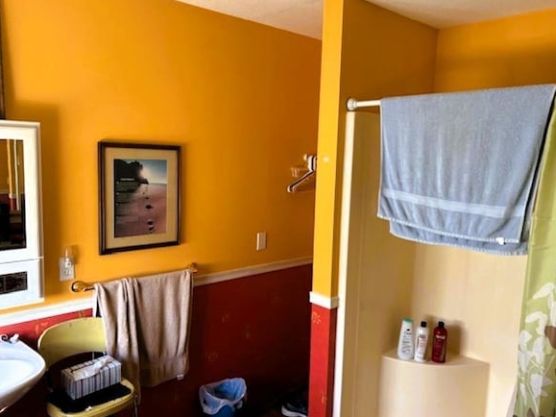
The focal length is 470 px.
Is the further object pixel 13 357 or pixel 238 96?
pixel 238 96

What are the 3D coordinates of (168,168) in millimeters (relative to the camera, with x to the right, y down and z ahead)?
(-541, -196, 2315)

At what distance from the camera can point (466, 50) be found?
2.49m

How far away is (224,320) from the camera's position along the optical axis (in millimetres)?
2682

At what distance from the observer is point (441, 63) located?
8.46ft

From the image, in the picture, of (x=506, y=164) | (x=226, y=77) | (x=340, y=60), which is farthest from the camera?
(x=226, y=77)

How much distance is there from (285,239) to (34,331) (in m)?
1.48

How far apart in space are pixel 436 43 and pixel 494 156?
42.0 inches

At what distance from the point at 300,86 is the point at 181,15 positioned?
2.81 feet

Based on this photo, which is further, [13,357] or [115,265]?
[115,265]

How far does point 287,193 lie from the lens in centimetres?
289

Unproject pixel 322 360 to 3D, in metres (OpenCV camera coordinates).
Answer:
(0.21, 0.72, 2.23)

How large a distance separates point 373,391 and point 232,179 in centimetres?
134

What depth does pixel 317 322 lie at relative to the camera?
7.35ft

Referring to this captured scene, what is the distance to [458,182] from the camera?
1872 millimetres

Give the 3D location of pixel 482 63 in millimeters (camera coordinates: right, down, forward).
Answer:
(1041, -735, 2435)

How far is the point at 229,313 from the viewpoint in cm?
270

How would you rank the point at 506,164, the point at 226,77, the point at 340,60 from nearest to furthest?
the point at 506,164, the point at 340,60, the point at 226,77

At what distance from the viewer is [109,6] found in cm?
207

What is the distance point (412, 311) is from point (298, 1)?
5.66ft

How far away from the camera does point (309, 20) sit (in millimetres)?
2529

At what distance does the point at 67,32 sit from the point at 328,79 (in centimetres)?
113

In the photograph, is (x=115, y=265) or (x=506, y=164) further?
(x=115, y=265)
